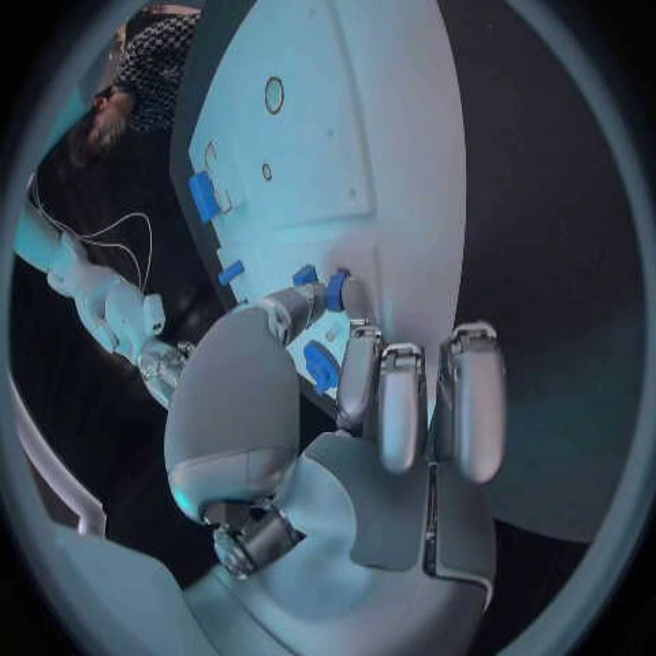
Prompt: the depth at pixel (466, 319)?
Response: 9.3 cm

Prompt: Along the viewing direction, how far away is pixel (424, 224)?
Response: 8.5 cm

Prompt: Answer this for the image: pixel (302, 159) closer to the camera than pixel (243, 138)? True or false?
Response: true

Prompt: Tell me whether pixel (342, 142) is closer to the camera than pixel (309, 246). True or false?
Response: true

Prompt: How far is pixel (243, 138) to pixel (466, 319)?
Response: 21.4 cm

